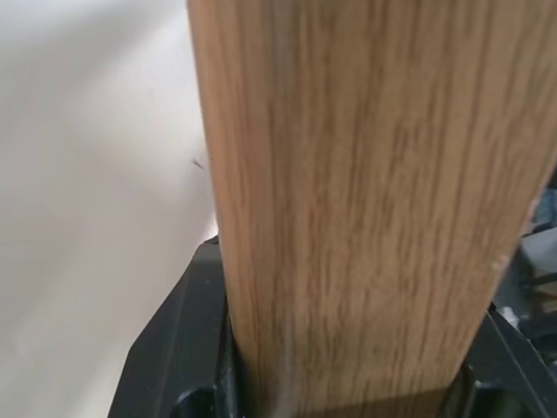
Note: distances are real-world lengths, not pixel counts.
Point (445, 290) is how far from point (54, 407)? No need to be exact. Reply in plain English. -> The 3D distance between point (54, 407) and point (445, 290) comes to 139 mm.
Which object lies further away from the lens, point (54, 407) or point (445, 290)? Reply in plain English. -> Comparing point (445, 290) and point (54, 407), the more distant object is point (54, 407).
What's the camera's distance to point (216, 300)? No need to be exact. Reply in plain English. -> The camera's distance to point (216, 300) comes out to 69 mm.
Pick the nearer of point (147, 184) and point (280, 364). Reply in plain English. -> Of point (147, 184) and point (280, 364), the lower depth value goes to point (280, 364).
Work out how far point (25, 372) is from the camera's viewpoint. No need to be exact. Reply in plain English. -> The depth at point (25, 372) is 144 mm.
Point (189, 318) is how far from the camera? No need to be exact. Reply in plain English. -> The depth of point (189, 318) is 66 mm.
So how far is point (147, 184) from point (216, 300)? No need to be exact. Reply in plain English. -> The segment joining point (147, 184) and point (216, 300) has a length of 148 mm.
